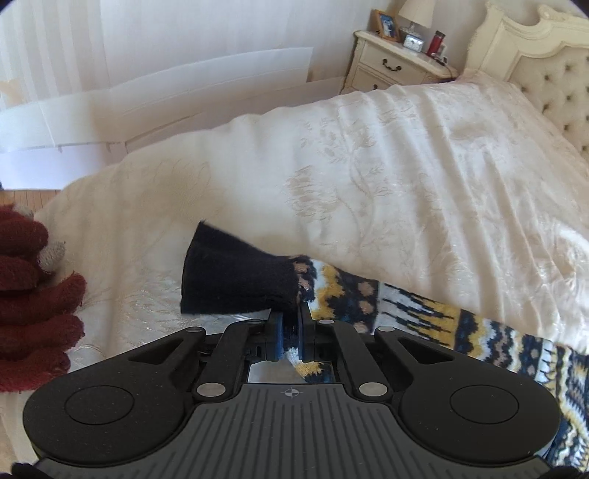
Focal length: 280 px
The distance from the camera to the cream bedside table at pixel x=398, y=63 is 1097 mm.
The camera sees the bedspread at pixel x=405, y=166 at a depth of 284 mm.
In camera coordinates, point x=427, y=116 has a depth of 377 mm.
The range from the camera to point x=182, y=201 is 205 mm.
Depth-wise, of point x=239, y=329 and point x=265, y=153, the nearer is point x=239, y=329.
